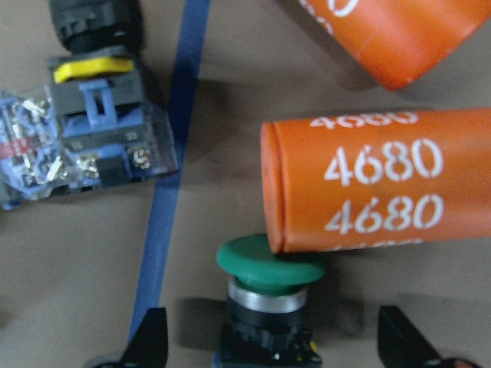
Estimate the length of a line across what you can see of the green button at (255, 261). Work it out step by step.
Actual size ≈ 3.4 cm
Edge pixels: (220, 249), (311, 282)
Size in the image = √((311 − 220)² + (282 − 249)²) = 97 px
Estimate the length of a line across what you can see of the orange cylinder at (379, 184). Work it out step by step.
Actual size ≈ 4.2 cm
Edge pixels: (374, 113), (384, 245)
Size in the image = √((384 − 374)² + (245 − 113)²) = 132 px
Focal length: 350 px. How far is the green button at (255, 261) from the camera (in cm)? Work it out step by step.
Depth = focal length × actual size / size in the image = 350 × 3.4 / 97 = 12.3 cm
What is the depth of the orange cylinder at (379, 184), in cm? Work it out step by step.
Depth = focal length × actual size / size in the image = 350 × 4.2 / 132 = 11.1 cm
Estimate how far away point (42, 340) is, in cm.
14.7
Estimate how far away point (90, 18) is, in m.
0.108
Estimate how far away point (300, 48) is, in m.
0.143
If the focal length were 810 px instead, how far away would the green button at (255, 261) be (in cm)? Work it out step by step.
Depth = focal length × actual size / size in the image = 810 × 3.4 / 97 = 28.4 cm
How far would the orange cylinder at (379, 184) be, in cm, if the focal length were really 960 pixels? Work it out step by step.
Depth = focal length × actual size / size in the image = 960 × 4.2 / 132 = 30.5 cm
